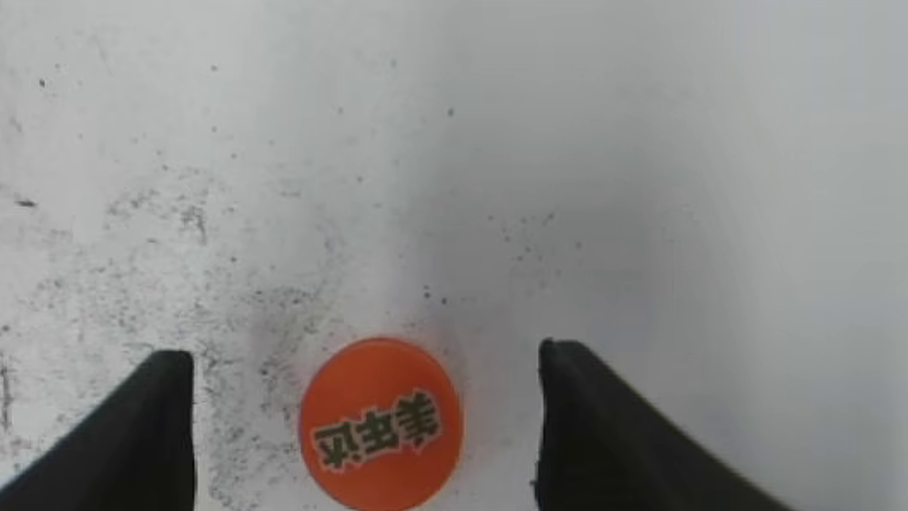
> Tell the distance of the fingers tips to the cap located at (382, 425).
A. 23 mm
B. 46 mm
A. 23 mm
